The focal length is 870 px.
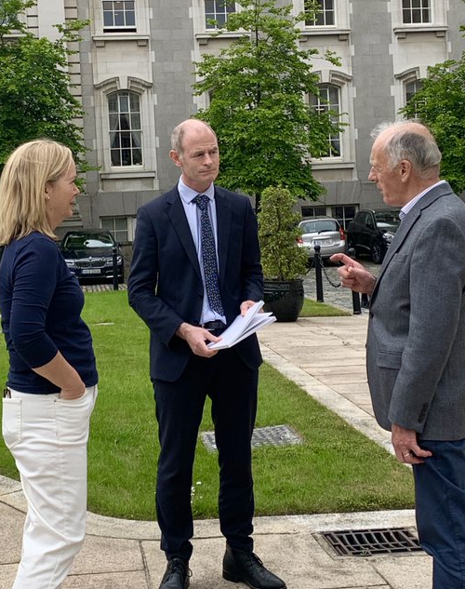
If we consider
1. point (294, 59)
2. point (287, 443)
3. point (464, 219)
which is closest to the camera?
point (464, 219)

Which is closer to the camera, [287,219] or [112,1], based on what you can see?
[287,219]

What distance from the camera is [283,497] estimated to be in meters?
5.80

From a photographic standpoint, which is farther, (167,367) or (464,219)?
(167,367)

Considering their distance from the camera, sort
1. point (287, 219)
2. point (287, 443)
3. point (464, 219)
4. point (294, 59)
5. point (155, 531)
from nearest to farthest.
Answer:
point (464, 219) → point (155, 531) → point (287, 443) → point (287, 219) → point (294, 59)

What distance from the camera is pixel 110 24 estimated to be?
1174 inches

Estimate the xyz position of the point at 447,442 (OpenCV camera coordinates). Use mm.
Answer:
(809, 550, 3402)

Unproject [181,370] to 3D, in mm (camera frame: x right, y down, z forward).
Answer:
(-248, 366, 4298)

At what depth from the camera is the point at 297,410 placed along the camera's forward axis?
8153mm

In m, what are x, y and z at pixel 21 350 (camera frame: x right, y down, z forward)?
(-0.77, 0.20, 3.21)

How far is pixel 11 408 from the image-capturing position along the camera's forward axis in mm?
3403

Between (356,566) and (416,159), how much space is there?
2394 millimetres

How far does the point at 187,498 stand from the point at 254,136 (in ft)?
71.7

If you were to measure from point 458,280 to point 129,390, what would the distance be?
612cm

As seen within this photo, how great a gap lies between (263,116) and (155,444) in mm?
19561

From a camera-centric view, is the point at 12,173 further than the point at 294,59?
No

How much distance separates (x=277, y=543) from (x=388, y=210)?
24.8 metres

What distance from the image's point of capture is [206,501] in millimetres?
5766

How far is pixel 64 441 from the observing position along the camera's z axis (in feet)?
11.2

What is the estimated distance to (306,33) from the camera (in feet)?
99.7

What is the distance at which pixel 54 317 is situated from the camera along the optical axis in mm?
3473

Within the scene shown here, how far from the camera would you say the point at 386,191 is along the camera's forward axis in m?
3.56

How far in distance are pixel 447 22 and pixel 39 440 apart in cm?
3111
